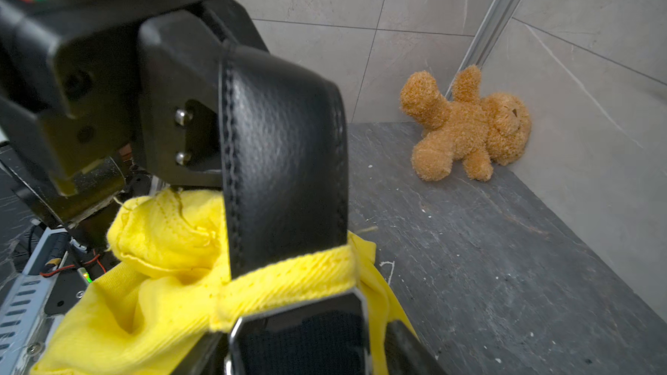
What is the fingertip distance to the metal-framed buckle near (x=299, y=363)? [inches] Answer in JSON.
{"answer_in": 1}
